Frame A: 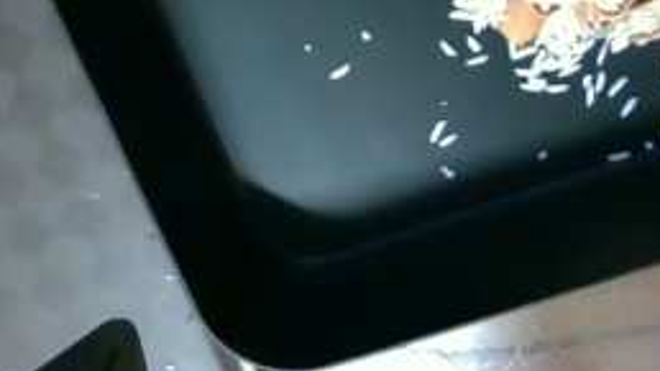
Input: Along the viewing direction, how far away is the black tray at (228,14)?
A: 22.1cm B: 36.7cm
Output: A
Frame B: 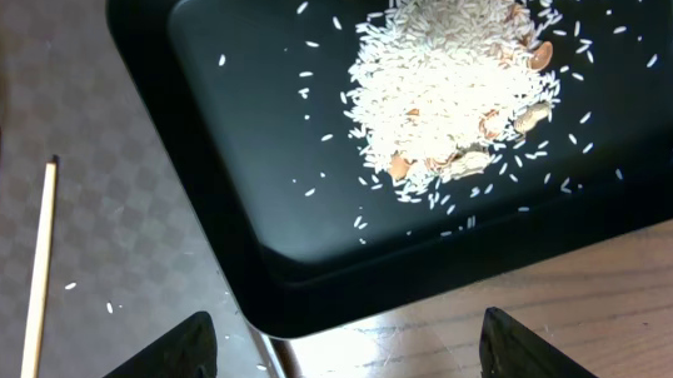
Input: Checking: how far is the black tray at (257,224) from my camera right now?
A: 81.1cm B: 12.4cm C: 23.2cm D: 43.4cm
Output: C
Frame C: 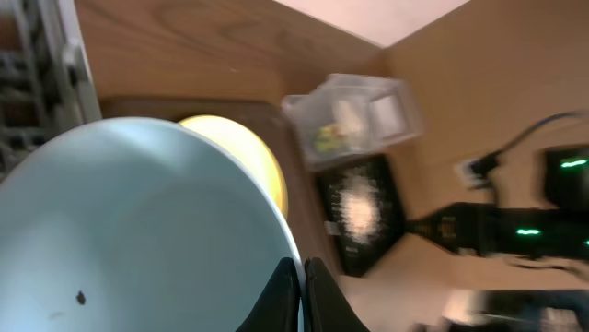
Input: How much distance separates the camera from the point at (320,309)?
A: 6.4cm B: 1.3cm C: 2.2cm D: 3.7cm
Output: A
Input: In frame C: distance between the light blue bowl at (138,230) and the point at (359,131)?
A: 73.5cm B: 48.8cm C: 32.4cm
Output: B
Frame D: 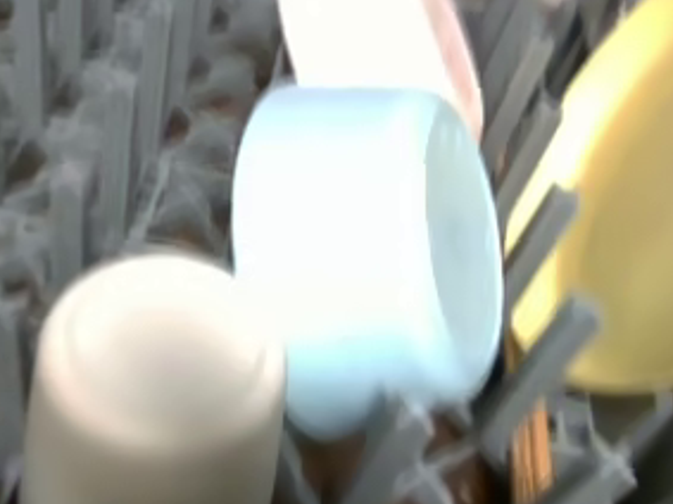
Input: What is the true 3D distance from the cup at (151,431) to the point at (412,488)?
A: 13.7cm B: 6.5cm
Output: A
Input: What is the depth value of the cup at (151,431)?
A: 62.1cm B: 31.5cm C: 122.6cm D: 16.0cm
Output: D
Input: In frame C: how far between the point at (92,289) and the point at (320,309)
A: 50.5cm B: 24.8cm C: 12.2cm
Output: C
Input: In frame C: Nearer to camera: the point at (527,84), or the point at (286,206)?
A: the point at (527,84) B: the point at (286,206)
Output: B
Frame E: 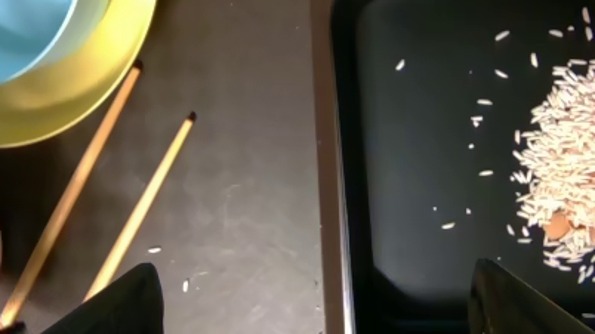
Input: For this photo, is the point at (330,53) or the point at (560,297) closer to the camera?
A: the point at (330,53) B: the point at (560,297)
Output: A
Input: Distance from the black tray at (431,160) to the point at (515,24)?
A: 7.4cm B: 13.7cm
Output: A
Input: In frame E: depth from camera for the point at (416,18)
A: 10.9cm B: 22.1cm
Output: B
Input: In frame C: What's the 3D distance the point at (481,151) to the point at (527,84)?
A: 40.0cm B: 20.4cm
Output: B
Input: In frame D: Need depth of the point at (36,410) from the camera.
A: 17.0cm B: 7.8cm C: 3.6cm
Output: A
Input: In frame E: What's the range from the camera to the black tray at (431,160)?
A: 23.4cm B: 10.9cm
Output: A
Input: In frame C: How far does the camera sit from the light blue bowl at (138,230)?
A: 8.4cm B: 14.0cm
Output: B
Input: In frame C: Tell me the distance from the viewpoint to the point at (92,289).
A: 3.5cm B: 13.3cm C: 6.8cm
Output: B
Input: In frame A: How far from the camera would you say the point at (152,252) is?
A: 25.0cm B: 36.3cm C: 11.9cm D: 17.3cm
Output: A
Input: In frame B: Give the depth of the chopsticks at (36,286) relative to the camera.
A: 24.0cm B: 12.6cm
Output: A
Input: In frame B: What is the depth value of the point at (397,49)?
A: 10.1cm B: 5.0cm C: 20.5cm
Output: C
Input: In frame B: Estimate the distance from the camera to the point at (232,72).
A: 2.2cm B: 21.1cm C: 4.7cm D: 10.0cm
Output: B
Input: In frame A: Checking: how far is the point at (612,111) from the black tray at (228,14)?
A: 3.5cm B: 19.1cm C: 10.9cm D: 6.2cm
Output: C
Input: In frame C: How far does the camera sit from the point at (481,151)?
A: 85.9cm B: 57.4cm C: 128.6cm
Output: A
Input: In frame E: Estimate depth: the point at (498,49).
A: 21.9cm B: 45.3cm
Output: A
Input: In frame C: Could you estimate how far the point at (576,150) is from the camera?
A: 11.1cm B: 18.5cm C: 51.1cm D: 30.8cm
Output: D
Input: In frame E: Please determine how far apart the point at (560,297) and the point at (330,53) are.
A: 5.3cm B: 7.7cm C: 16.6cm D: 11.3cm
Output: C
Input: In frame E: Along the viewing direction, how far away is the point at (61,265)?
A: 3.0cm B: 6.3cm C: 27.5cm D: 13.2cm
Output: C
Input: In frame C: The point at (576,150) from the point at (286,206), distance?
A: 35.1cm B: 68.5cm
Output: A
